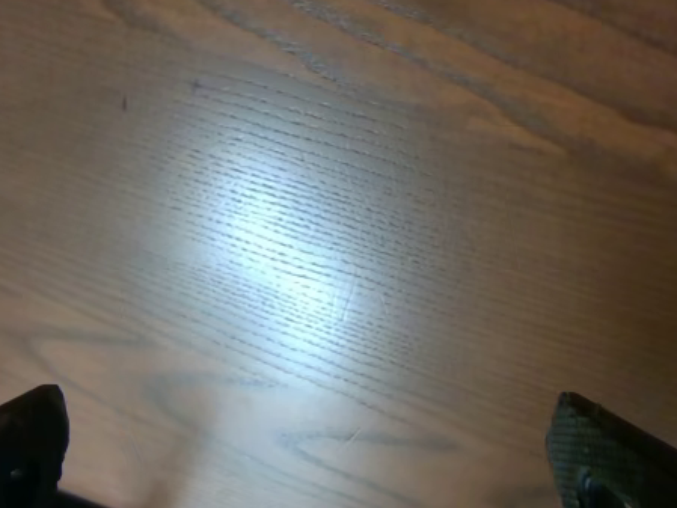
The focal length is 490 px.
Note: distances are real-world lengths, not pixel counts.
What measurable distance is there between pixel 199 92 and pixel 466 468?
263 millimetres

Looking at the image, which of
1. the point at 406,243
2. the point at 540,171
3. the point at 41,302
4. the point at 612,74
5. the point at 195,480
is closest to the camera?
the point at 612,74

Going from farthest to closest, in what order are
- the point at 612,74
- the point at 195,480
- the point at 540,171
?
the point at 195,480
the point at 540,171
the point at 612,74

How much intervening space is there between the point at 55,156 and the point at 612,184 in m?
0.27

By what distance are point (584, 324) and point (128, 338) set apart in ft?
0.84

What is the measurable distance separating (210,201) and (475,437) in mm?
203

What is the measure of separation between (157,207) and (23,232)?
0.302 feet

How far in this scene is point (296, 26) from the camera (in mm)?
199

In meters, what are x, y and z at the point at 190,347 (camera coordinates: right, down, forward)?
(-0.090, 0.057, 0.292)

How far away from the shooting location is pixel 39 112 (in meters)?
0.23

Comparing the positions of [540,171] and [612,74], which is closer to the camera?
[612,74]

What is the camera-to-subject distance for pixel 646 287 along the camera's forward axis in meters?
0.23

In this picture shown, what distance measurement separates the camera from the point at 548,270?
0.770 ft

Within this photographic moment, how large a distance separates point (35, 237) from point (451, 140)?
0.23 meters

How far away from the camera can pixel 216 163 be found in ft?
0.76

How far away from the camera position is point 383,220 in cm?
23.4

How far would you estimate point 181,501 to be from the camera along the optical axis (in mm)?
373

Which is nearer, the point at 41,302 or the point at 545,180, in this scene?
the point at 545,180

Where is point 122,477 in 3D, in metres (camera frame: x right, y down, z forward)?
(-0.168, 0.174, 0.371)

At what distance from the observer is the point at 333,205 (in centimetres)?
23.4

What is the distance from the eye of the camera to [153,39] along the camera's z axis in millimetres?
209

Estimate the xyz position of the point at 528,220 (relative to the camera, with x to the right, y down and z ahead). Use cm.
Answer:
(8.5, -1.5, 22.4)

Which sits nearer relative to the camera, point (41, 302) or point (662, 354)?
point (662, 354)
